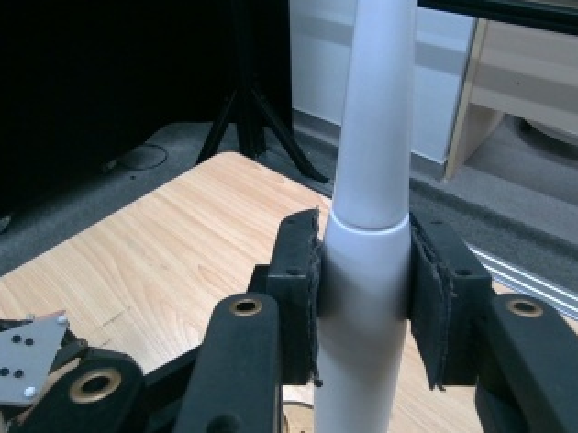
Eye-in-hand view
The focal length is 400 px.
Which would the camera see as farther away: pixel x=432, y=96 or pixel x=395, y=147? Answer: Pixel x=432, y=96
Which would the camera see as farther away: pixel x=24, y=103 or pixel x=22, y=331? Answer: Pixel x=24, y=103
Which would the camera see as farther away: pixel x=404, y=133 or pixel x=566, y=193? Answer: Pixel x=566, y=193
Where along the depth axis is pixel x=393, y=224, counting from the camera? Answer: ~0.083 m
